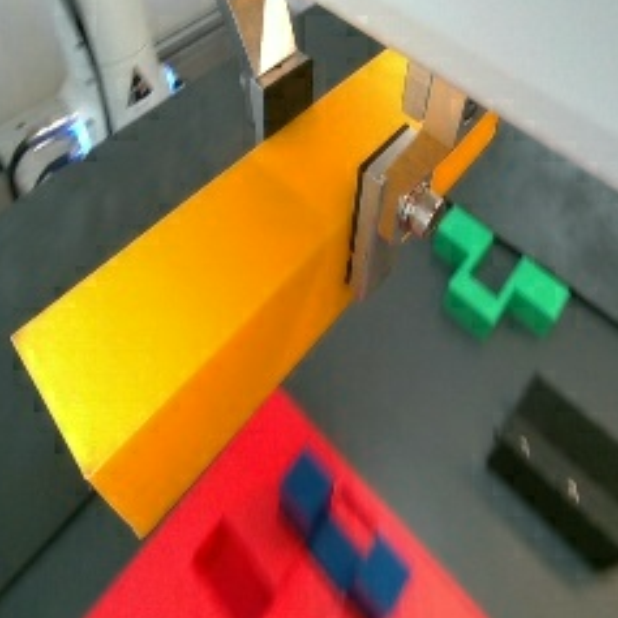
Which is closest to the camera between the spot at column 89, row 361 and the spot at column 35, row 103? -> the spot at column 89, row 361
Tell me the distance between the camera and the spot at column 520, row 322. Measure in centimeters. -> 50.8 cm
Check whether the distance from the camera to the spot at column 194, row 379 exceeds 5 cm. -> yes
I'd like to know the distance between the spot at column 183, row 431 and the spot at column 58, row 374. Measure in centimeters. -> 3.3 cm
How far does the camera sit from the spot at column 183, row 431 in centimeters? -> 11.1 cm
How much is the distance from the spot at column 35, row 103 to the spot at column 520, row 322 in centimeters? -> 89.0 cm
